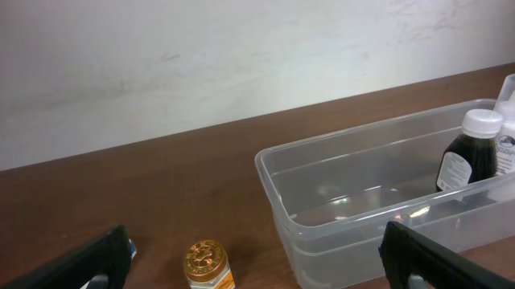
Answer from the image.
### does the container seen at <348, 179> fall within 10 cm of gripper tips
nope

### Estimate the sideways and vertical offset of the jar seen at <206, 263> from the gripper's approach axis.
left 4.6 cm / down 12.5 cm

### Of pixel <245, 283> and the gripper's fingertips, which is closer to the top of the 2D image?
the gripper's fingertips

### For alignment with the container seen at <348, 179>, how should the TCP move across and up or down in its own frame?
right 11.7 cm / down 11.7 cm

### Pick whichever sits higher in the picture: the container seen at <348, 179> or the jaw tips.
the container seen at <348, 179>

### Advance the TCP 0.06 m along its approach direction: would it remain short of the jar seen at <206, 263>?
yep

